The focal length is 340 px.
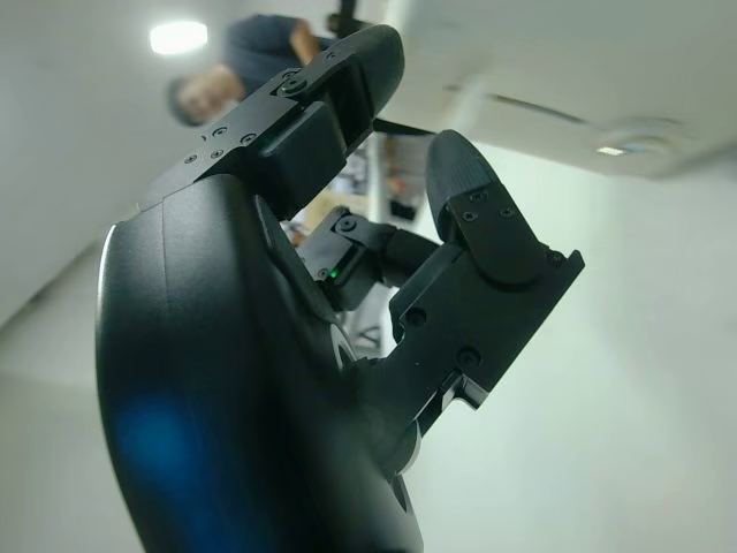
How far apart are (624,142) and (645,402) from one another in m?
0.135

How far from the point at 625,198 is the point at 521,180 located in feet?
0.384

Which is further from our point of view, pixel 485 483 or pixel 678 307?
pixel 485 483

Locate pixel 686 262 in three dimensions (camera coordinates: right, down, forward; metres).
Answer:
(0.163, -0.003, 0.167)

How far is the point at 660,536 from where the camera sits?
6.25 inches

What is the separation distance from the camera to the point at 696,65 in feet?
0.366

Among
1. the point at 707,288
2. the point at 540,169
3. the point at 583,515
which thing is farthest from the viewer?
the point at 540,169

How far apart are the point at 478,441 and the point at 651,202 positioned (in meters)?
0.260

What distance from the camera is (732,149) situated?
0.150 metres

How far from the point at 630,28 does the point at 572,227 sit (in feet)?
0.533

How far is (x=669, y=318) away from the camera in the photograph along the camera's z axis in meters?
0.172

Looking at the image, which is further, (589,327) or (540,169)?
(540,169)

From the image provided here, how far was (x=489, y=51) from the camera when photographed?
0.122m

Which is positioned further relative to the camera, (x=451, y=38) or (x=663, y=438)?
(x=663, y=438)

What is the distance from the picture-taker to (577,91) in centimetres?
13.0

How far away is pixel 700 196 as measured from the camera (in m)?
0.164

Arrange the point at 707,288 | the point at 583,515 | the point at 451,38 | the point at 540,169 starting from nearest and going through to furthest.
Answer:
the point at 451,38, the point at 707,288, the point at 583,515, the point at 540,169

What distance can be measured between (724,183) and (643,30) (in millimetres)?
99

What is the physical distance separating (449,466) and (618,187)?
1.113 feet

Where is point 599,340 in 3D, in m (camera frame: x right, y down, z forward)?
(0.150, 0.046, 0.213)

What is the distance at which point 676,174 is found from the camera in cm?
17.7

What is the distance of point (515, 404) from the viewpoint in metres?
0.286

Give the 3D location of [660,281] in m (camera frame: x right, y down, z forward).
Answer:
(0.159, 0.008, 0.179)
